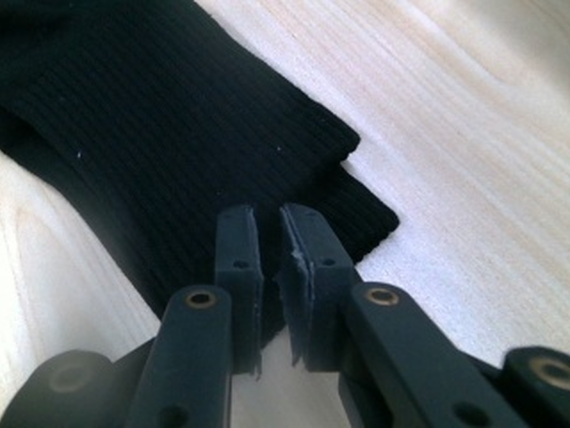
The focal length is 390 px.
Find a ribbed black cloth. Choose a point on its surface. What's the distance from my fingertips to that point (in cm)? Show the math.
Where the fingertips would meet: pixel (263, 236), depth ≈ 11.2 cm
Ribbed black cloth: pixel (118, 95), depth ≈ 13.6 cm
Ahead = object depth - fingertip depth = 13.6 - 11.2 = 2.4 cm
Right of the fingertips ≈ -4.9 cm
Down from the fingertips ≈ -4.8 cm
Straight-line distance = √(ahead² + right² + down²) = √(2.4² + (-4.9)² + (-4.8)²) = 7.3 cm
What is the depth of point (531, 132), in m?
0.119
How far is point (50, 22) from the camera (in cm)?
16.1
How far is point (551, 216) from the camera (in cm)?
11.1
